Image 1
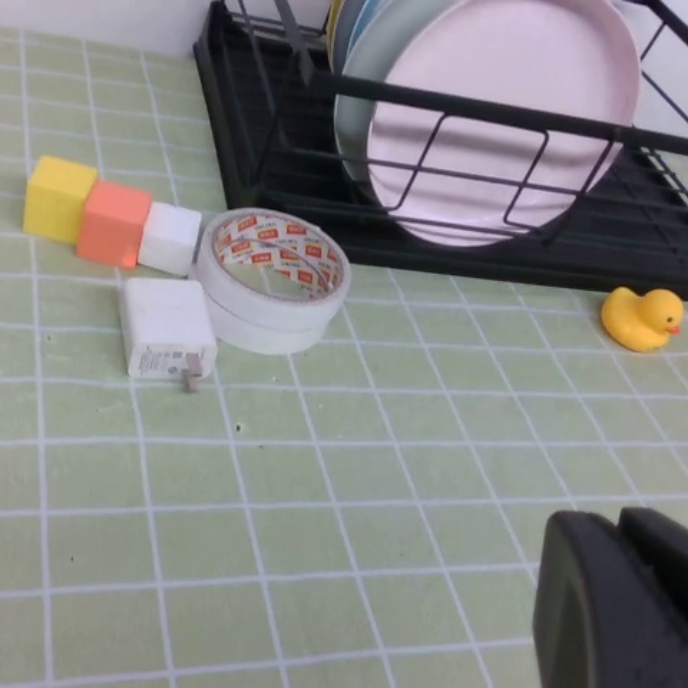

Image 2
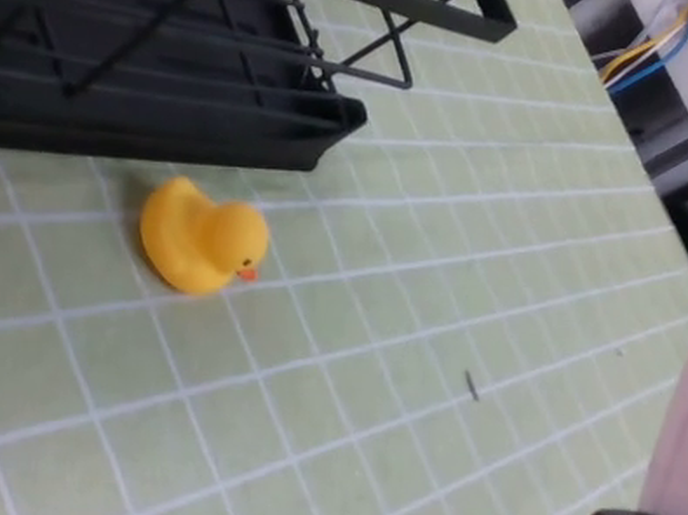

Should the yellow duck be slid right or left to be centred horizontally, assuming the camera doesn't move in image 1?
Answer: left
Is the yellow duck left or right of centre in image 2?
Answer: left
